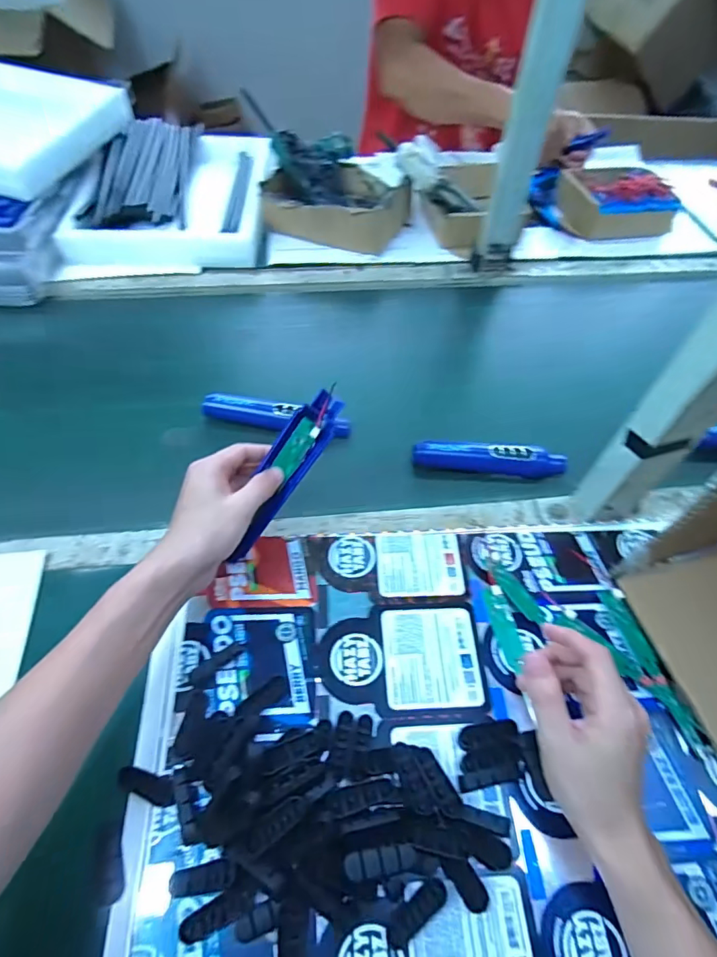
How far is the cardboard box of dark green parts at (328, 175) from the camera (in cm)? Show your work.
Endpoints: (249, 109), (409, 184)
Physical size ≈ 29.6 cm
Size in the image = √((409 - 249)² + (184 - 109)²) = 177 px
Focal length ≈ 490 px
Depth = focal length × physical size / size in the image = 490 × 29.6 / 177 = 81.9 cm
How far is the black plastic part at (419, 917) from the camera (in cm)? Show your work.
Endpoints: (443, 883), (388, 942)
Physical size ≈ 5.4 cm
Size in the image = √((443 - 388)² + (942 - 883)²) = 81 px
Depth = focal length × physical size / size in the image = 490 × 5.4 / 81 = 32.7 cm
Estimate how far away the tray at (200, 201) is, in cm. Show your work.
Endpoints: (55, 232), (263, 240)
Physical size ≈ 34.9 cm
Size in the image = √((263 - 55)² + (240 - 232)²) = 208 px
Depth = focal length × physical size / size in the image = 490 × 34.9 / 208 = 82.2 cm
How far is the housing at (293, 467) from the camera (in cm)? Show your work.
Endpoints: (340, 401), (227, 562)
Physical size ≈ 17.5 cm
Size in the image = √((340 - 227)² + (562 - 401)²) = 197 px
Depth = focal length × physical size / size in the image = 490 × 17.5 / 197 = 43.5 cm
